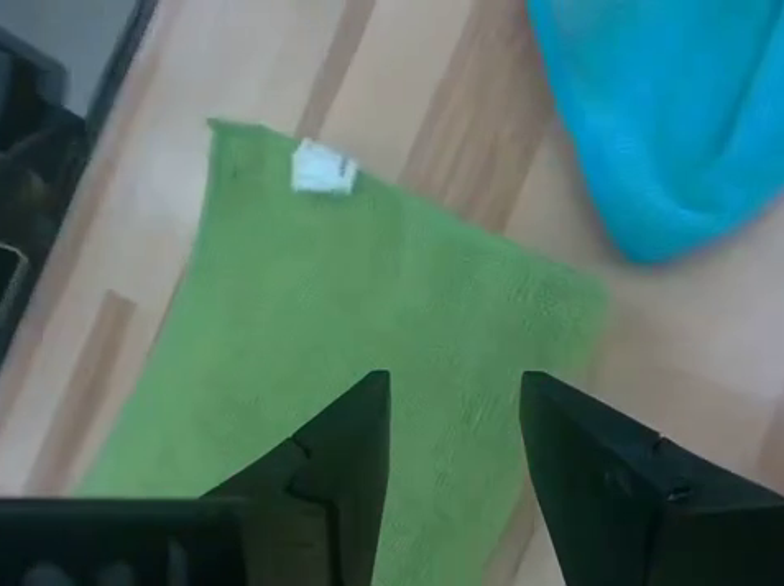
**Question:** From fingertips to the white tag at column 322, row 168, what's the distance?
**Answer:** The Euclidean distance from the gripper fingertips to the white tag at column 322, row 168 is 100 mm.

